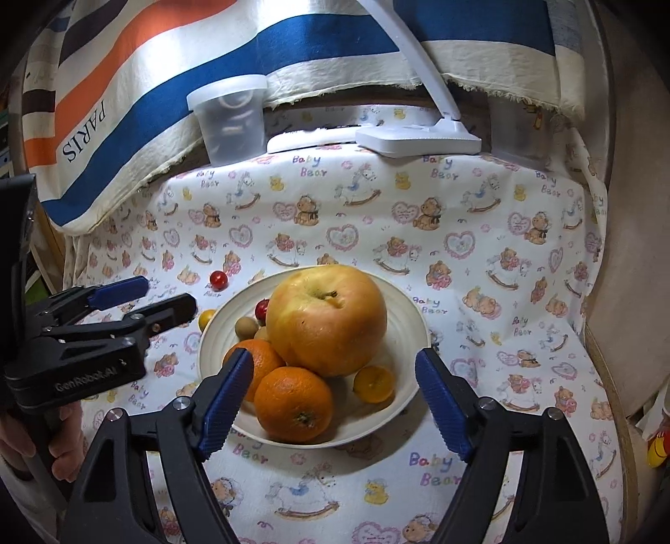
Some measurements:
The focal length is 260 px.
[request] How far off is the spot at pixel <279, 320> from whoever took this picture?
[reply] The spot at pixel <279, 320> sits about 15.9 centimetres away.
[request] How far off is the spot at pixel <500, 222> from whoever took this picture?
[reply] The spot at pixel <500, 222> sits about 23.2 centimetres away.
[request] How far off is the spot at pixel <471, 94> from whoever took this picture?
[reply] The spot at pixel <471, 94> sits about 24.6 centimetres away.
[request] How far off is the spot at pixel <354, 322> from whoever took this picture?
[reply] The spot at pixel <354, 322> sits about 15.0 centimetres away.
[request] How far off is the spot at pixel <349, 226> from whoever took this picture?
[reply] The spot at pixel <349, 226> sits about 27.7 centimetres away.
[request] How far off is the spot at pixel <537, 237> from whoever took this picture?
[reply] The spot at pixel <537, 237> sits about 21.7 centimetres away.
